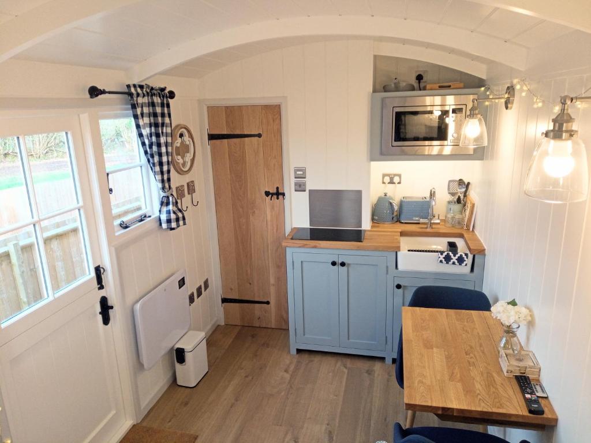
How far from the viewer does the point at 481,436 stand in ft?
6.07

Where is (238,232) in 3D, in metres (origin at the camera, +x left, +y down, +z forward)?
(0.49, 0.09, 3.84)

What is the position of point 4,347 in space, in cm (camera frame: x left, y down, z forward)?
(124, 54, 191)

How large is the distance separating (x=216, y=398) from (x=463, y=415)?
1.87m

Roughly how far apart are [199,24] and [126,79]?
69 centimetres

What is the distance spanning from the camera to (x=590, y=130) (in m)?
1.42

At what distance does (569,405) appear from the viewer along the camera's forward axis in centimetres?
154

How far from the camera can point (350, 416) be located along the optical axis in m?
2.86

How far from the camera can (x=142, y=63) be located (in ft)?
8.57

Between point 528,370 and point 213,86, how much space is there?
2892mm

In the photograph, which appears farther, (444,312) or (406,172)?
(406,172)

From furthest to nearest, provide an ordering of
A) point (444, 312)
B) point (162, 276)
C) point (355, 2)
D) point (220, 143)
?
point (220, 143) > point (162, 276) > point (444, 312) > point (355, 2)

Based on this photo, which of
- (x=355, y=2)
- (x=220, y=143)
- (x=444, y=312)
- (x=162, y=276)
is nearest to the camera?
(x=355, y=2)

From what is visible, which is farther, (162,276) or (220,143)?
(220,143)

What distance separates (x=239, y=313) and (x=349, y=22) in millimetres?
2630

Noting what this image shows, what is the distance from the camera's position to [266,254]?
12.6 feet

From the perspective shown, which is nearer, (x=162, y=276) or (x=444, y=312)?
(x=444, y=312)

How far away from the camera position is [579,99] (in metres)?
1.34

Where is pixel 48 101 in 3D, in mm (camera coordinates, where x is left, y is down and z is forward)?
(1149, -559, 2082)

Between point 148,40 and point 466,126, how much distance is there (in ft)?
5.38

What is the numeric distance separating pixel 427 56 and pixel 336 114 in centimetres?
77

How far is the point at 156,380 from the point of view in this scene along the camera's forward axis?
3.09 meters

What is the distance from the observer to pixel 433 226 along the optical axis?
351 cm
